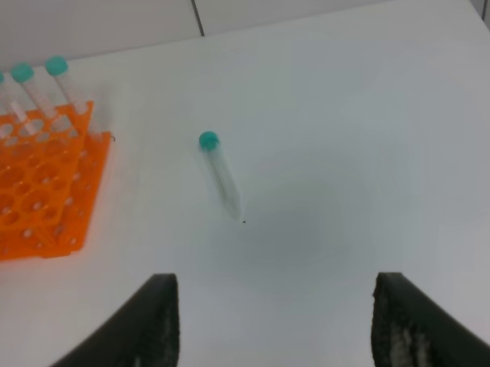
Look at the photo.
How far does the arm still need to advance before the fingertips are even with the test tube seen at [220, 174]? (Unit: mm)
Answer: 377 mm
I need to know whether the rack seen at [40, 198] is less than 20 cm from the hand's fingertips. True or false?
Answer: false
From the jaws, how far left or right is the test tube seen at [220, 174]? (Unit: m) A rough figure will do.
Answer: 0.04 m left
